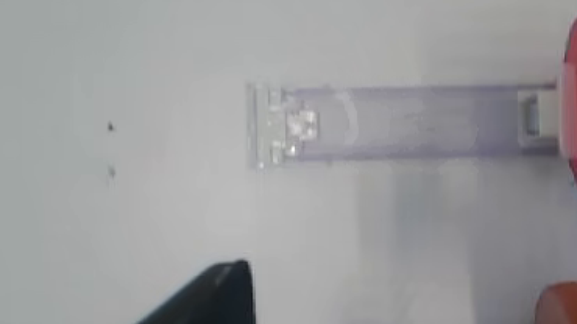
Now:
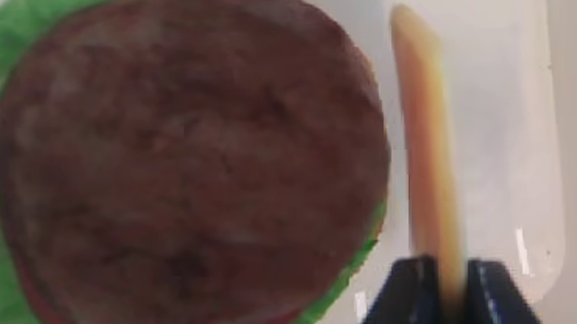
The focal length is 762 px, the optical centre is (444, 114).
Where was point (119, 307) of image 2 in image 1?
out of view
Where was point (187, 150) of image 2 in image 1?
out of view
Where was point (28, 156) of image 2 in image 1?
out of view
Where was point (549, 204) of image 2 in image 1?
out of view
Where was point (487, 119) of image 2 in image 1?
out of view
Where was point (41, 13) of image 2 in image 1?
out of view
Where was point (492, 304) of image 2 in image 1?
on the gripper
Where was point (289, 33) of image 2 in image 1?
out of view
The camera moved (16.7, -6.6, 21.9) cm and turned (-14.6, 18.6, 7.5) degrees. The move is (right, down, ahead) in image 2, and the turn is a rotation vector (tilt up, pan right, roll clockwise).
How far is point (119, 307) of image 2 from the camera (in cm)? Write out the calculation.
In image 1: out of view, so can't triangulate
Depth ≈ 17.7 cm
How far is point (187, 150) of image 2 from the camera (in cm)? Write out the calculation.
In image 1: out of view, so can't triangulate
Depth ≈ 17.9 cm
